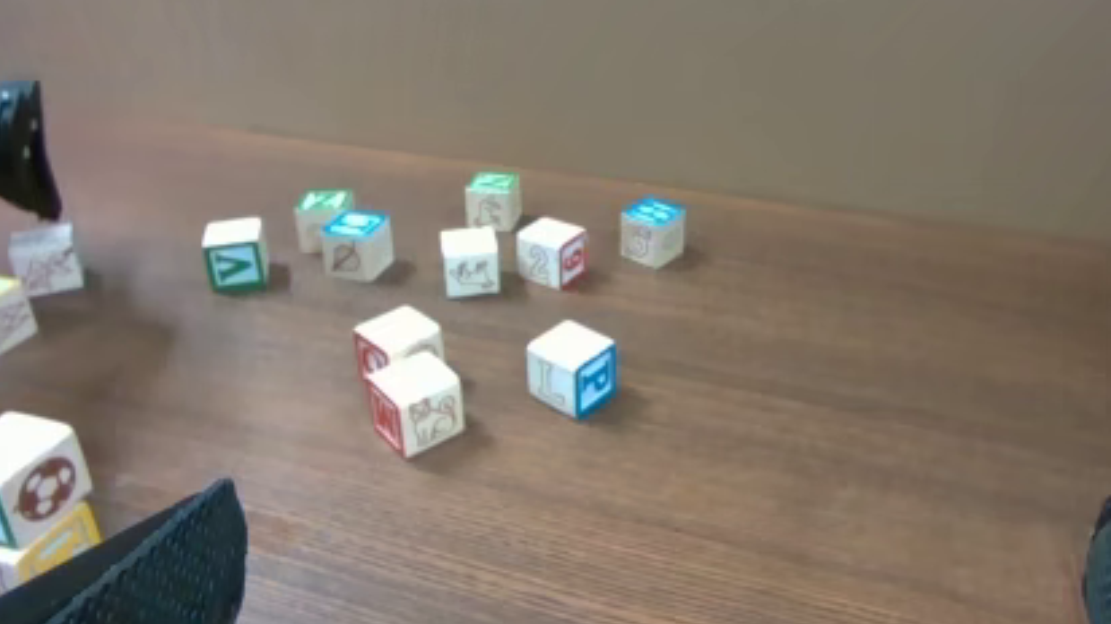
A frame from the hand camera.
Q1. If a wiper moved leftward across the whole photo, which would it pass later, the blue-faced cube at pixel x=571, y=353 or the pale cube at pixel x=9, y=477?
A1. The pale cube

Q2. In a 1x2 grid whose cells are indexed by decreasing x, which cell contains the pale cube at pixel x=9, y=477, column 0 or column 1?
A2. Column 1

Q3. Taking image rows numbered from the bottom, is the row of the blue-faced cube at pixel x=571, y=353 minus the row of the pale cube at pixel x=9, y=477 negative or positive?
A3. Positive

